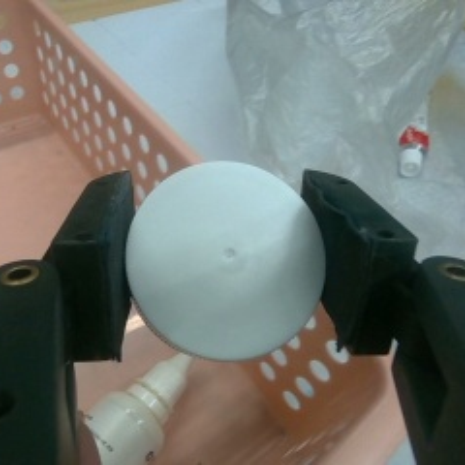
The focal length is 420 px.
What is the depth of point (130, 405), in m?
0.160
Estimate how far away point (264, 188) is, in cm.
8.4
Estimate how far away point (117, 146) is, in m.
0.217
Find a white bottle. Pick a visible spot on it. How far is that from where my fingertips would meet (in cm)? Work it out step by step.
Where the fingertips would meet: pixel (214, 214), depth ≈ 10.8 cm
White bottle: pixel (124, 421), depth ≈ 15.5 cm
Ahead = object depth - fingertip depth = 15.5 - 10.8 = 4.7 cm
Right of the fingertips ≈ -3.1 cm
Down from the fingertips ≈ 7.4 cm
Total distance = √(ahead² + right² + down²) = √(4.7² + (-3.1)² + 7.4²) = 9.3 cm
